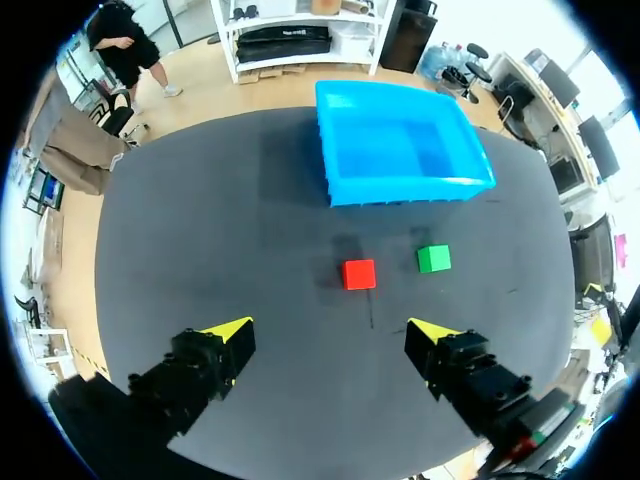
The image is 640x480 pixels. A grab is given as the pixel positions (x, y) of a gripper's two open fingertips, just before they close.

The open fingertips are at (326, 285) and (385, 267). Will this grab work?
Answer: Yes

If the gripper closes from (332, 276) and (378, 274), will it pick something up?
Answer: Yes

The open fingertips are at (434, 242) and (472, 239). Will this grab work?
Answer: No

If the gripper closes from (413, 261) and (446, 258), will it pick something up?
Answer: Yes

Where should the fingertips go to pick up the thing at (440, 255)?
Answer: [[406, 265], [451, 255]]

